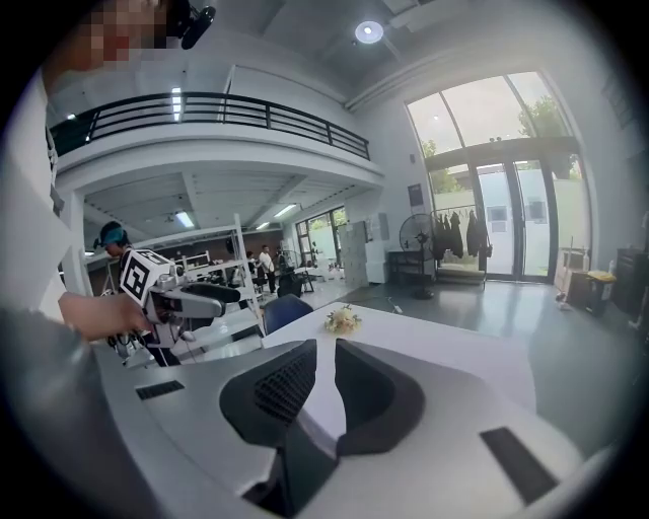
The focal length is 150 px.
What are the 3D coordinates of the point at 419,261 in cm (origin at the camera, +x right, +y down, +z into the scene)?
(211.2, -7.0, 308.9)

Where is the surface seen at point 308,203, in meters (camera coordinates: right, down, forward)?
(-0.531, -2.043, 4.891)

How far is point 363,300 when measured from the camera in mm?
3045

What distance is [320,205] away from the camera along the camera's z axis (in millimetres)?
4971

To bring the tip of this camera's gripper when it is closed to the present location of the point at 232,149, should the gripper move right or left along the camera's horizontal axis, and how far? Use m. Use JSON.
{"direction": "left", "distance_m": 1.112}

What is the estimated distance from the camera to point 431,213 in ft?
9.054

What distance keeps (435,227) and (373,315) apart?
115.88 inches

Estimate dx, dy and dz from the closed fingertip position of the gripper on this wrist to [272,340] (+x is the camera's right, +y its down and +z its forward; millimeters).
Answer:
(-292, 381, 689)

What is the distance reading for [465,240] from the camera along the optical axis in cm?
232.9

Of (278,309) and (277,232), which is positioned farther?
(277,232)

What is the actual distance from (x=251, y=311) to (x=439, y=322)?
264.7cm

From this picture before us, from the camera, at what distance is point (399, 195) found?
10.693 feet

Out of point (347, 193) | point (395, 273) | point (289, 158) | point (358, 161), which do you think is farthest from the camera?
point (347, 193)

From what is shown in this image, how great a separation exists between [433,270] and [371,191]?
252.3 cm

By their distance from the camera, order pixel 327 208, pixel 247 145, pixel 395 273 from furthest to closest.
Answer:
pixel 327 208 > pixel 395 273 > pixel 247 145

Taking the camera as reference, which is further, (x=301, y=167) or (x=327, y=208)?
(x=327, y=208)

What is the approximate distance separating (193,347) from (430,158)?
534.2 centimetres

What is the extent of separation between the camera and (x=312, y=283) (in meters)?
5.518

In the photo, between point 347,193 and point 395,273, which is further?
point 347,193

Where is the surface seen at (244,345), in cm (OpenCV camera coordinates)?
(-123.0, 125.2, 204.0)

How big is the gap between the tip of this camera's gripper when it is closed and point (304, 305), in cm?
126.4

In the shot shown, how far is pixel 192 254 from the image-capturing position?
4663mm

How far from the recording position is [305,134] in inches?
92.63

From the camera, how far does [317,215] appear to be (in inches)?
207.13

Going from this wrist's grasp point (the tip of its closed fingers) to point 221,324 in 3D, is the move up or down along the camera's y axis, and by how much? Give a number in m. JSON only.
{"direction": "down", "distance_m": 0.757}

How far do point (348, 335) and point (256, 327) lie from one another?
222.1cm

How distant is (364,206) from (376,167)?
1.103 m
